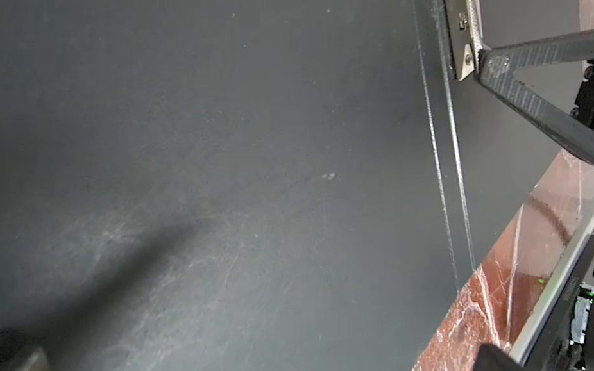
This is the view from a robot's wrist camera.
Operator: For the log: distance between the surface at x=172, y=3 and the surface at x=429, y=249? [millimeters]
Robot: Estimated: 170 millimeters.
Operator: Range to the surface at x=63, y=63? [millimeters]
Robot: It's 89 millimeters away.
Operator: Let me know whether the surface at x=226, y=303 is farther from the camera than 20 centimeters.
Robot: no
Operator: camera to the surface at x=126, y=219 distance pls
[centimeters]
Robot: Roughly 10.6 centimeters.
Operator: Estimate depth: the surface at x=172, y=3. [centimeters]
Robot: It's roughly 10.5 centimeters from the lens.
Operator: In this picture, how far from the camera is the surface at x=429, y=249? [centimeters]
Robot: I'd say 22.6 centimeters.
